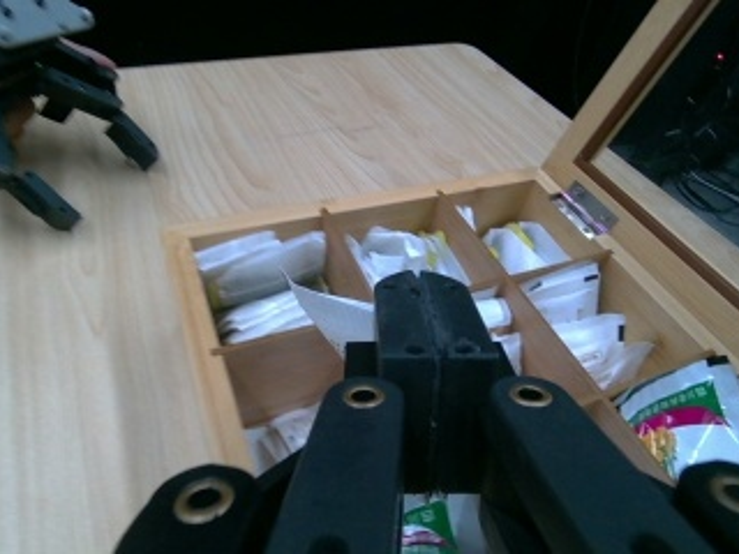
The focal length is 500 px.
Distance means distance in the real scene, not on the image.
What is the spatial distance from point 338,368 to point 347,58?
0.43m

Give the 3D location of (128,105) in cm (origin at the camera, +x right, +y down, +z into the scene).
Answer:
(-21.2, -15.2, 44.3)

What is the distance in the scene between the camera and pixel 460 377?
0.08m

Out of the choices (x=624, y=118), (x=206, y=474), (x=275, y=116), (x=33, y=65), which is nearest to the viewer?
(x=206, y=474)

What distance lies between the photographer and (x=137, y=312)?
0.29 m

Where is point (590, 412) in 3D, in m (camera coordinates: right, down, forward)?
(0.090, 0.055, 0.203)

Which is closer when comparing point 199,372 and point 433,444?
point 433,444

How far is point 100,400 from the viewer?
0.835 feet

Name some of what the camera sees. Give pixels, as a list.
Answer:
- white paper sachet [333, 315]

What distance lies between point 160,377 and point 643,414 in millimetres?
233

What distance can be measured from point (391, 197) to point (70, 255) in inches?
8.14

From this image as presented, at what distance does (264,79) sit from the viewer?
1.654 ft

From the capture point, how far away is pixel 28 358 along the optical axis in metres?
0.27

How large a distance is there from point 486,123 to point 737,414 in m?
0.36

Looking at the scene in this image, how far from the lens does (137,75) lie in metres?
0.48

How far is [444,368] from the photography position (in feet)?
0.25

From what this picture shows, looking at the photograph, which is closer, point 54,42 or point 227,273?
point 227,273

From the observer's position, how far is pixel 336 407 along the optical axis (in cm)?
6.7
